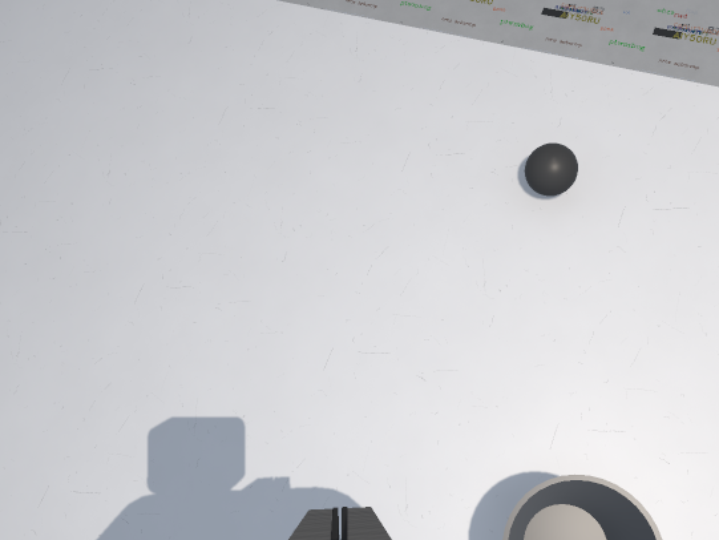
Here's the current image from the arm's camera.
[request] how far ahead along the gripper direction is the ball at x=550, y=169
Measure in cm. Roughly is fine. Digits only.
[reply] 31
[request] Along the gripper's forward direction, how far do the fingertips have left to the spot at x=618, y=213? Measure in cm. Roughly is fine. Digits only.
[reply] 33
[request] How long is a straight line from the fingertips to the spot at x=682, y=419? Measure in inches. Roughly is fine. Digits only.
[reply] 14
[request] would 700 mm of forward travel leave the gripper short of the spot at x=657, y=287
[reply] No.
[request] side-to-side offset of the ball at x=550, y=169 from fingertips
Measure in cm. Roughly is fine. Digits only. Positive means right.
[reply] +15
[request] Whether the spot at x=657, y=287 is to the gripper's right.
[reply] Yes.
